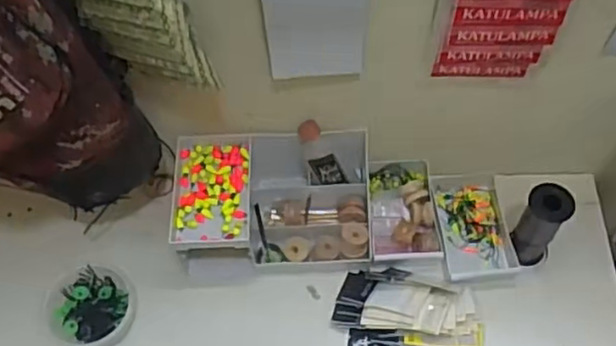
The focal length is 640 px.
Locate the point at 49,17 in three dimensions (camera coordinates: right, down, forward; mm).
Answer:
(-207, -124, 518)

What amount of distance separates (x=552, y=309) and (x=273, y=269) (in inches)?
13.23

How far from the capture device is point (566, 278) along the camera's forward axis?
760 millimetres

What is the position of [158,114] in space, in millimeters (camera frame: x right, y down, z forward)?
(-173, -66, 741)

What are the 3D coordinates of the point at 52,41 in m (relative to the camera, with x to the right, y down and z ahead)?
(-0.207, -0.107, 0.526)

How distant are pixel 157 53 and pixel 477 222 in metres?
0.447

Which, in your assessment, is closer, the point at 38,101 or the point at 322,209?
the point at 38,101

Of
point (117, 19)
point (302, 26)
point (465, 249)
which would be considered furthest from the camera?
point (465, 249)

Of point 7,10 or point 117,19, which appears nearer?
point 7,10

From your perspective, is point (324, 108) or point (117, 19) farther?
point (324, 108)

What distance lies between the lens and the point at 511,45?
0.622m

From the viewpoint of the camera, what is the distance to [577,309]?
2.422 feet

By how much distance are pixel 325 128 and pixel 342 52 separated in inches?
4.95

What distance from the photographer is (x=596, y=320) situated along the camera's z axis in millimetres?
731

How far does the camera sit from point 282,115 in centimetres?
74.4

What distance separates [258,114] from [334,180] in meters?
0.130

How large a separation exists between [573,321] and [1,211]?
0.726m

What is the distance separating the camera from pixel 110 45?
60.9 centimetres

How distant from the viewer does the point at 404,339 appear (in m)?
0.715

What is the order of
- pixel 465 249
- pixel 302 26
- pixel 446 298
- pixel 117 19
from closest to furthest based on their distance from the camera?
pixel 117 19, pixel 302 26, pixel 446 298, pixel 465 249

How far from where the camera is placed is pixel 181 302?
77.7 centimetres

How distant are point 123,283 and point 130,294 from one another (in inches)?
0.82

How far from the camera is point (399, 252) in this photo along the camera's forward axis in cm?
78.1
